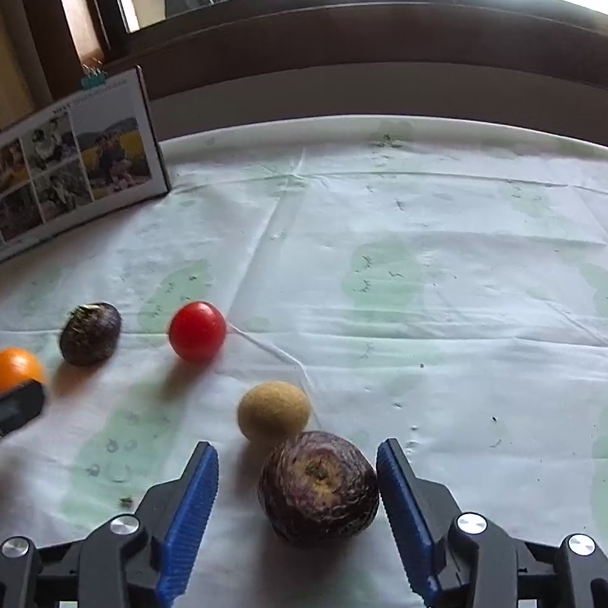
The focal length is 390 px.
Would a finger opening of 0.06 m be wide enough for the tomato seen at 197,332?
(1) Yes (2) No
(1)
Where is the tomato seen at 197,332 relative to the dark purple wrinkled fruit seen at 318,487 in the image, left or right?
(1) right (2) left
(2)
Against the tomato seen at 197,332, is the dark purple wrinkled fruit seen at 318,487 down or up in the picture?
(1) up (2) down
(2)
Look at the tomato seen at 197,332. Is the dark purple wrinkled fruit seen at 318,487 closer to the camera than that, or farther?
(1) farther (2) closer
(2)
